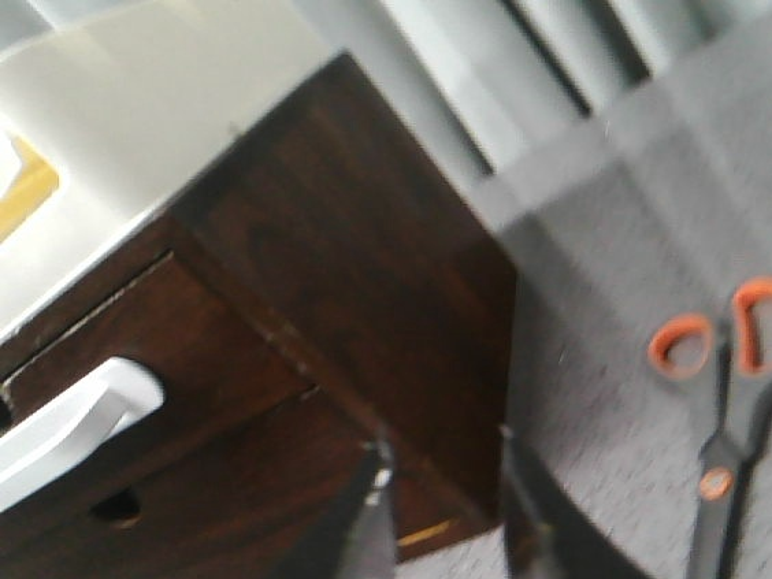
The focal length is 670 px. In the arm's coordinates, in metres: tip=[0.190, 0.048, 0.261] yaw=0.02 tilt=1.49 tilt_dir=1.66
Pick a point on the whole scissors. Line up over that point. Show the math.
Whole scissors: at (732, 397)
Going straight down, the gripper lands at: (447, 496)
Gap right in the picture ≈ 0.046 m
Gap up in the picture ≈ 0.137 m
Picture right, in the arm's axes = (cos(yaw), sin(yaw)) = (cos(0.02), sin(0.02)) = (1.000, 0.020)
Picture up, in the arm's axes = (-sin(yaw), cos(yaw)) = (-0.020, 1.000)
Move = gap right × picture right + gap up × picture up = 0.046 × (1.000, 0.020) + 0.137 × (-0.020, 1.000) = (0.043, 0.138) m
New position = tip + move = (0.190, 0.048) + (0.043, 0.138) = (0.233, 0.186) m
Distance to move = √(0.043² + 0.138²) = 0.145 m
Lined up before the move (within 0.02 m)? 0.145 ≥ 0.02, so no
